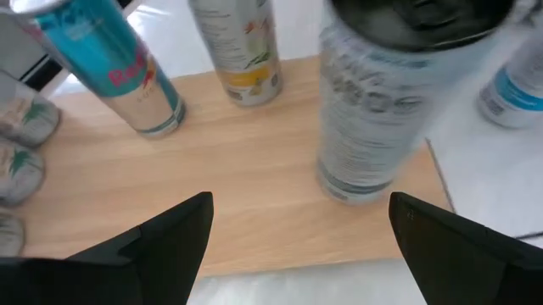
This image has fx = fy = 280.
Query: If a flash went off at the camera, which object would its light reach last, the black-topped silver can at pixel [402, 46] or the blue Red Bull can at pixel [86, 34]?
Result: the blue Red Bull can
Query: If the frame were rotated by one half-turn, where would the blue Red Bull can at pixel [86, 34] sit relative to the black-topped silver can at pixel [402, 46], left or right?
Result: right
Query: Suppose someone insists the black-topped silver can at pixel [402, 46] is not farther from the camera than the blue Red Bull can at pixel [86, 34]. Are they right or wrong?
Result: right
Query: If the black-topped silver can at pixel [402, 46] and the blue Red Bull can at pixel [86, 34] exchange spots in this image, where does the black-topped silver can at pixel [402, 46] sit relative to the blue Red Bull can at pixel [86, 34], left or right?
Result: left
